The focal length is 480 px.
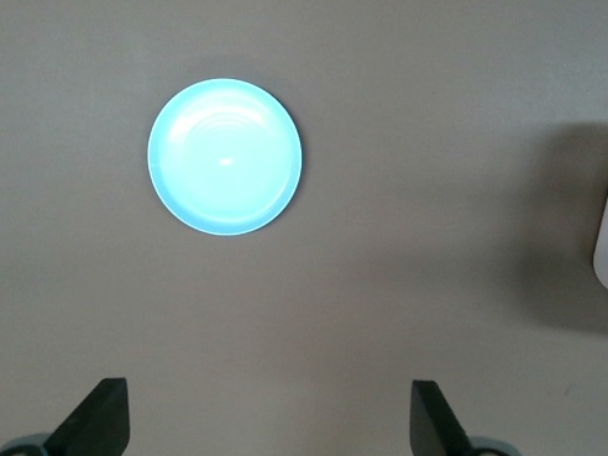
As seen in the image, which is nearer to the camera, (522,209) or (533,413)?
(522,209)

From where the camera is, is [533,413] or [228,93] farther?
[533,413]

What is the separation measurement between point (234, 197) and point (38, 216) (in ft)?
0.849

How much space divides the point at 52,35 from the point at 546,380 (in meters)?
0.756

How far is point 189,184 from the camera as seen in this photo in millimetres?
588

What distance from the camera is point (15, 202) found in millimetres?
610

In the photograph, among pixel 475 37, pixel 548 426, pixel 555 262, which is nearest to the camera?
pixel 475 37

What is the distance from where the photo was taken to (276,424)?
0.648 m

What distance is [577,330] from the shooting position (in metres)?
0.607

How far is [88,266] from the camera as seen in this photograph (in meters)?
0.621

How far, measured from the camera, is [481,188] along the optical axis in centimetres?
58.2

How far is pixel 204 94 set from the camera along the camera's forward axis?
22.24 inches

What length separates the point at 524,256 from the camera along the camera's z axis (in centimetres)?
59.4

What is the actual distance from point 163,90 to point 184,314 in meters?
0.284

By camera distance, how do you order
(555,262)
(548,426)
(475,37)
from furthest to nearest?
(548,426) → (555,262) → (475,37)

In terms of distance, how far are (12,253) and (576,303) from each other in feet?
2.389

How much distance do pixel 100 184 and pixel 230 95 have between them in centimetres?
20.1

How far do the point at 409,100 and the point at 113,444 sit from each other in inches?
20.15

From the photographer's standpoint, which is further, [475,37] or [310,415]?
[310,415]

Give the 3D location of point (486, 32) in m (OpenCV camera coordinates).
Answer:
(0.210, -0.225, 0.550)

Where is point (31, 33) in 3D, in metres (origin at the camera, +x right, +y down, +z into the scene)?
(-0.331, -0.236, 0.572)

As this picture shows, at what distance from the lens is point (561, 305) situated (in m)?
0.603

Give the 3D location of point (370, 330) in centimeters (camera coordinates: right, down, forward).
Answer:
(8.5, 13.2, 61.9)
